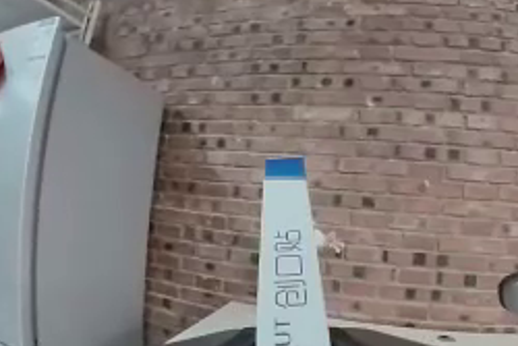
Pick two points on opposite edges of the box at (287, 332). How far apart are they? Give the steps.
Physical size ~ 2.4 cm
Endpoints: (255, 332), (328, 332)
Size in pixels = 328 - 255 = 73 px
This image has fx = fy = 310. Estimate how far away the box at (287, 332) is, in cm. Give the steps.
Depth = focal length * physical size / size in pixels = 310 * 2.4 / 73 = 10.2 cm
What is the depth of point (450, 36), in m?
1.012
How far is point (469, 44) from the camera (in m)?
0.997
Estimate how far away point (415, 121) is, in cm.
101.7
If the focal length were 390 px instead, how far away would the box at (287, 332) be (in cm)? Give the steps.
Depth = focal length * physical size / size in pixels = 390 * 2.4 / 73 = 12.8 cm
